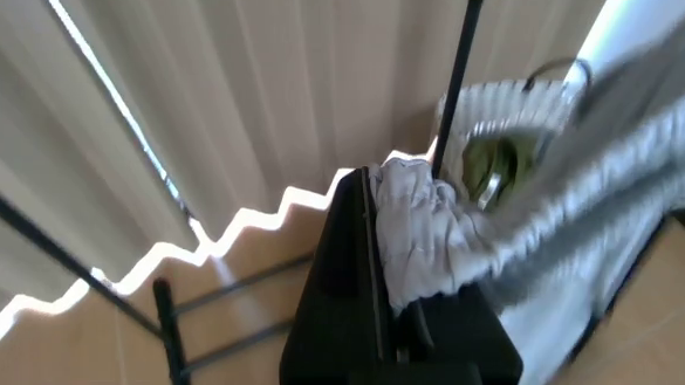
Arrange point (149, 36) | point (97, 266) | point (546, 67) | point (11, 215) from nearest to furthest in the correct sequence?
point (11, 215) → point (149, 36) → point (97, 266) → point (546, 67)

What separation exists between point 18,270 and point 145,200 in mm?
363

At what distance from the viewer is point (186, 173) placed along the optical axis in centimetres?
93.4

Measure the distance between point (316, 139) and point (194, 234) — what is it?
17.80 inches

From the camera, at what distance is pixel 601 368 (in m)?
0.903

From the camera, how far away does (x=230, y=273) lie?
1.110 metres

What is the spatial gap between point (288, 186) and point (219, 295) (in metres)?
0.363

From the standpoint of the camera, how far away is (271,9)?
727 millimetres

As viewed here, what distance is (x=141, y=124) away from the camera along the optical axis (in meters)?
0.782

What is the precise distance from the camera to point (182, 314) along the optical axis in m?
1.040

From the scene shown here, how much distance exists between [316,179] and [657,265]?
1010 millimetres

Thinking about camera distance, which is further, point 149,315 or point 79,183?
point 149,315

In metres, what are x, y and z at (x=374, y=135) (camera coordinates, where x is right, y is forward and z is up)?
(0.089, 1.121, 0.168)

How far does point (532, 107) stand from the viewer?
916mm

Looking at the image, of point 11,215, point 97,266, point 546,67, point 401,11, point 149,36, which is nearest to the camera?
point 11,215

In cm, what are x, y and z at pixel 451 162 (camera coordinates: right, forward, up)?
(23.9, 84.7, 6.8)

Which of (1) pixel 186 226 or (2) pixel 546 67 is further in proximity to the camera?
(2) pixel 546 67

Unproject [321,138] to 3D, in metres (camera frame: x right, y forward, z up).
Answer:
(-0.060, 1.035, 0.145)

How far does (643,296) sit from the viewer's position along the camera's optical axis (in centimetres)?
101.0

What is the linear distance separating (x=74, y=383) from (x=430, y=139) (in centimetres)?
120.1

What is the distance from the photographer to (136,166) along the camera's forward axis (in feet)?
2.804

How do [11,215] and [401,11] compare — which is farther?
[401,11]

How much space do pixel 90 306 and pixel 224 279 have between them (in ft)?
1.230
